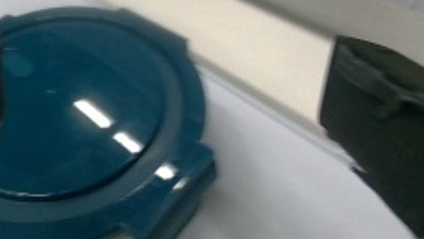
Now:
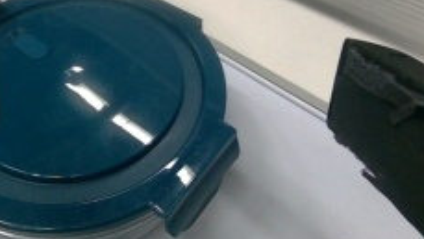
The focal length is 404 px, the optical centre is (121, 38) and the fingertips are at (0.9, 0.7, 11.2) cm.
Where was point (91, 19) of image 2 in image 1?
[77, 38]
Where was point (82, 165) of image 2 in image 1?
[61, 184]
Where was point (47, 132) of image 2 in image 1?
[28, 150]
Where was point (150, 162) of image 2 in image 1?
[127, 181]
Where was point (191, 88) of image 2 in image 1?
[172, 106]
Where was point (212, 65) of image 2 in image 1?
[192, 83]
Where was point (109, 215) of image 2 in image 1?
[85, 234]
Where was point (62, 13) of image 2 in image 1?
[49, 33]
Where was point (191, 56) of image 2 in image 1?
[173, 74]
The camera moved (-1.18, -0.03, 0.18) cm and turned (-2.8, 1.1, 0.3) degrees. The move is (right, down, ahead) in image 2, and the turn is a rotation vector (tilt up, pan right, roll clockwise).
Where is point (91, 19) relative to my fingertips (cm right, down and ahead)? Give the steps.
Same point in image 1: (77, 38)
Lens distortion: small
Corrected for the turn = (77, 38) rotated by (2.8, -1.1, -0.3) degrees = (69, 18)
Parallax in x = 69 - 91 = -22 px
Pixels from centre = 69 - 121 = -52 px
Depth = (focal length · move right - pixels from centre · move ahead) / parallax = (404 · (-1.18) - (-52) · 0.18) / (-22) = (-476.72 - (-9.36)) / (-22) = -467.36 / (-22) = 21.2 cm
Right of the camera = (x - centre x) · depth / focal length = (91 - 121) · 21.2 / 404 = -1.6 cm
Down from the camera = (y - centre y) · depth / focal length = (19 - 38) · 21.2 / 404 = -1.0 cm
Offset = (right, down, depth) - fingertips = (-1.6, -1.0, 21.2) - (0.9, 0.7, 11.2) = (-2.5, -1.7, 10.0) cm
Between the fingers? no
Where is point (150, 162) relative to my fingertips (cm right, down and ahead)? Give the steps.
Same point in image 1: (127, 181)
Lens distortion: small
Corrected for the turn = (127, 181) rotated by (2.8, -1.1, -0.3) degrees = (120, 159)
Parallax in x = 120 - 150 = -30 px
Pixels from centre = 120 - 121 = -1 px
Depth = (focal length · move right - pixels from centre · move ahead) / parallax = (404 · (-1.18) - (-1) · 0.18) / (-30) = (-476.72 - (-0.18)) / (-30) = -476.54 / (-30) = 15.9 cm
Right of the camera = (x - centre x) · depth / focal length = (150 - 121) · 15.9 / 404 = 1.1 cm
Down from the camera = (y - centre y) · depth / focal length = (162 - 38) · 15.9 / 404 = 4.9 cm
Offset = (right, down, depth) - fingertips = (1.1, 4.9, 15.9) - (0.9, 0.7, 11.2) = (0.2, 4.2, 4.7) cm
Between the fingers? no
